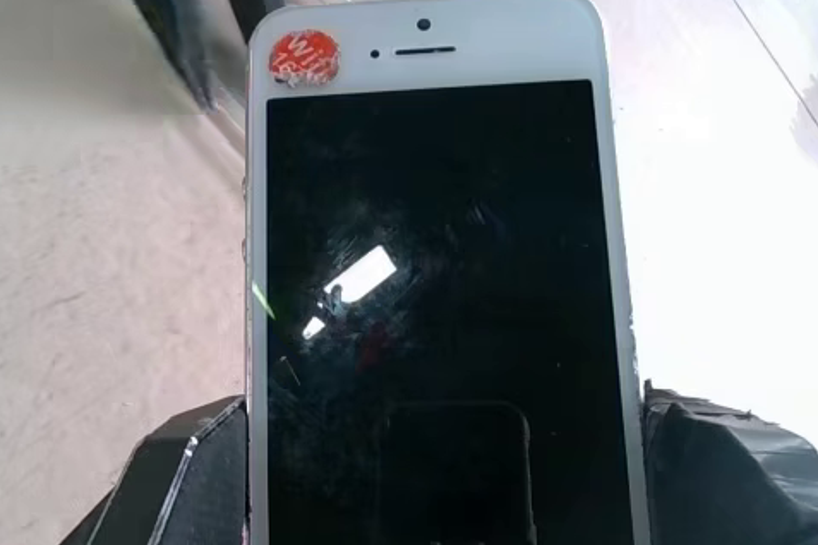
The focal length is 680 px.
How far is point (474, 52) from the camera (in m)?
0.107
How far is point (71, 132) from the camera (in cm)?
19.0
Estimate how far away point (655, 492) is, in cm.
8.9
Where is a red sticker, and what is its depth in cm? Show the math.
Position in the image: (302, 57)
Opposite edges: (270, 58), (338, 58)
Size in pixels = 338 − 270 = 68 px
Actual size ≈ 1.2 cm
Distance = focal length × actual size ÷ size in pixels = 680 × 1.2 ÷ 68 = 12.0 cm
